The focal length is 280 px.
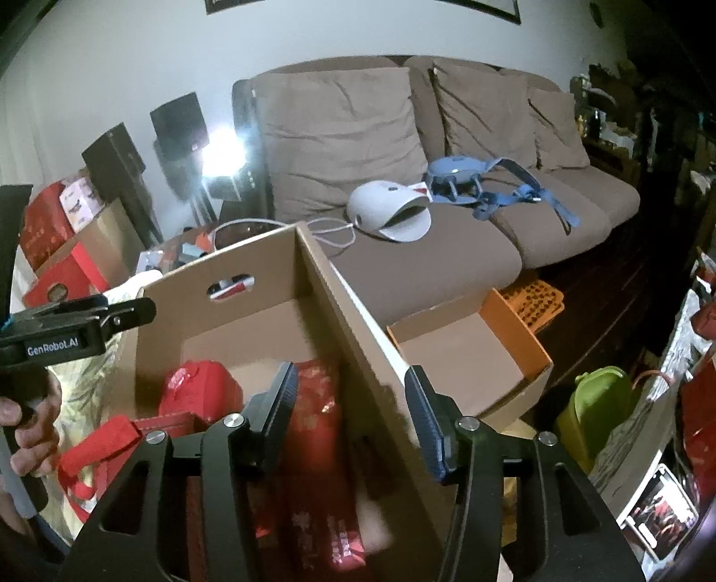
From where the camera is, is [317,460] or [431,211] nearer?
[317,460]

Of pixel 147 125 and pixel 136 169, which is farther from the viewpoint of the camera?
pixel 147 125

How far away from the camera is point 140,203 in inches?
29.96

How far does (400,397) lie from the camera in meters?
0.148

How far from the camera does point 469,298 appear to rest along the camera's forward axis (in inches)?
24.06

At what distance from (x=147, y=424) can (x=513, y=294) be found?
1.001m

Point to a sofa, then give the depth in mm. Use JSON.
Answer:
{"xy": [448, 259], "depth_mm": 599}

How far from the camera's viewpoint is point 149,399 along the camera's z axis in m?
0.224

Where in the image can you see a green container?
(596, 411)

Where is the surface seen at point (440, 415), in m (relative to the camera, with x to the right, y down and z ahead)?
(0.029, 0.039, 0.081)

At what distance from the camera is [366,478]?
7.86 inches

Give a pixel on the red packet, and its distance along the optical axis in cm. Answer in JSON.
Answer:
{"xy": [313, 425], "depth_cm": 23.1}

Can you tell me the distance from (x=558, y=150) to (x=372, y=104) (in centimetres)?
101.2

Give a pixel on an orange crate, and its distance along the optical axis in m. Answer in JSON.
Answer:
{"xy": [536, 305], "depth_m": 0.792}

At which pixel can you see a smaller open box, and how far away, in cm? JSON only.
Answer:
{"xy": [469, 353], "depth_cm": 60.5}

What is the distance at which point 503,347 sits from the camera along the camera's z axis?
60.3cm

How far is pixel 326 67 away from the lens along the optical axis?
73.8 centimetres

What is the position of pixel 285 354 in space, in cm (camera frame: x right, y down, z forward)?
(-8.0, 7.0, 32.3)

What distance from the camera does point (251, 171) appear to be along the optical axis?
1.729 ft

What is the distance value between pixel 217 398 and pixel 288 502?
11.2 cm

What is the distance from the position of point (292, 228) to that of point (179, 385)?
0.731 feet

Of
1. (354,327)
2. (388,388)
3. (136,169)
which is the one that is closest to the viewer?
(388,388)
